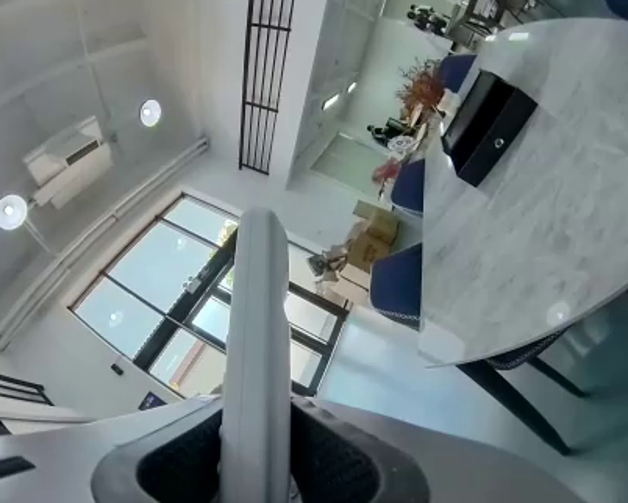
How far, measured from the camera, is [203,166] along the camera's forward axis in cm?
502.3

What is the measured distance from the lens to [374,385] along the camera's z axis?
116.31 inches

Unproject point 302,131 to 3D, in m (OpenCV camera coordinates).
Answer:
(-0.166, -2.415, 4.615)

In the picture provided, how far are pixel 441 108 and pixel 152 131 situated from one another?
544.0 cm

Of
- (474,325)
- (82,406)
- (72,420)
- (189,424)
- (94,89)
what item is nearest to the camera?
(189,424)

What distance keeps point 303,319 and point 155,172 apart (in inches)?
165.94

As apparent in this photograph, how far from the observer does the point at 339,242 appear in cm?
462.6

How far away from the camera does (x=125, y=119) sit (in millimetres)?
3397

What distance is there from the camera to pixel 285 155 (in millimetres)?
4849

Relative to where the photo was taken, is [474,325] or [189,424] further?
[474,325]

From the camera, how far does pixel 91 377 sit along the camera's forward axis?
205.1 centimetres

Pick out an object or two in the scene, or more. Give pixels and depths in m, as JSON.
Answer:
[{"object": "remote", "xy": [256, 360], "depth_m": 0.080}]

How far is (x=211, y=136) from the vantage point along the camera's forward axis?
4.911 metres

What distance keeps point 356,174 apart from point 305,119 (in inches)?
79.03

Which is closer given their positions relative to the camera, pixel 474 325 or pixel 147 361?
pixel 474 325

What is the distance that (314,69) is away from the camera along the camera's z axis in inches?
143.61

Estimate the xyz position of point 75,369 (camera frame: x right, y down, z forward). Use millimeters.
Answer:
(-3329, 1634, 2005)

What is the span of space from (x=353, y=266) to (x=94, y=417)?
424.7 cm
